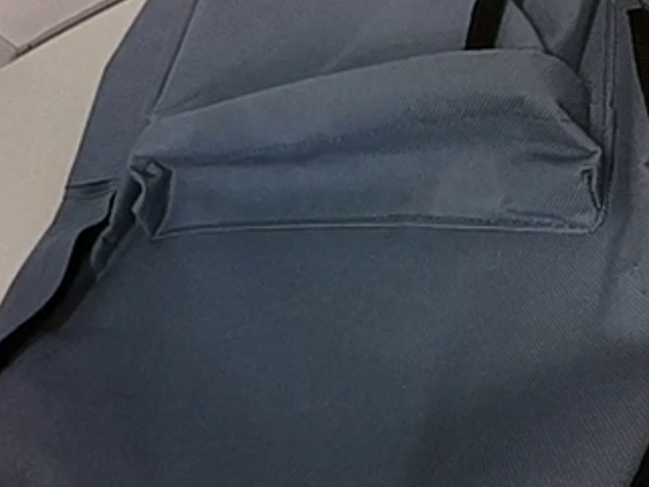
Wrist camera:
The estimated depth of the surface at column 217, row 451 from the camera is 10 in.
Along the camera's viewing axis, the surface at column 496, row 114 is 8 in out.
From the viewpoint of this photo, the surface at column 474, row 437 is 8 in away.
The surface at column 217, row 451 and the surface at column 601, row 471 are 6 in apart.
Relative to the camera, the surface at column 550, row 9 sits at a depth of 9 in.
